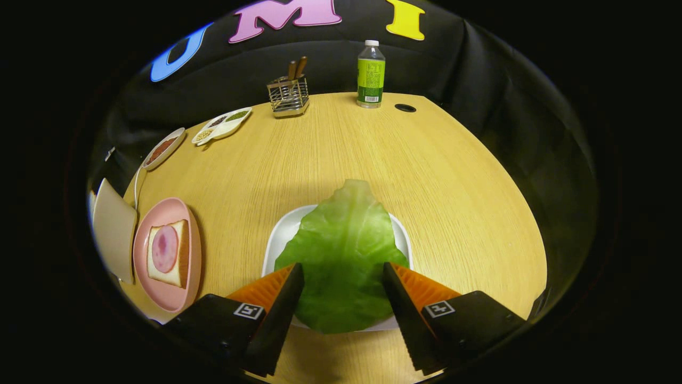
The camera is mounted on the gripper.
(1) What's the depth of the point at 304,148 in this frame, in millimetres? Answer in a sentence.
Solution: The range from the camera to the point at 304,148 is 273 millimetres.
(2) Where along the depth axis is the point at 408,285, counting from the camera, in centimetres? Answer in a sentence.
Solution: The point at 408,285 has a depth from the camera of 10.2 centimetres.
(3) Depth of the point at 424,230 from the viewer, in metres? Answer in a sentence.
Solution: The camera is separated from the point at 424,230 by 0.178 metres.
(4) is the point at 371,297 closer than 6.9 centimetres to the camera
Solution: No.
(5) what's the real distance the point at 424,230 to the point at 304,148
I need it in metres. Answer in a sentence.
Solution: In the real scene, the point at 424,230 and the point at 304,148 are separated by 0.228 metres, point to point.
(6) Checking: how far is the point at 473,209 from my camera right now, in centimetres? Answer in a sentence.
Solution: Looking through the camera, the point at 473,209 is about 19.1 centimetres away.
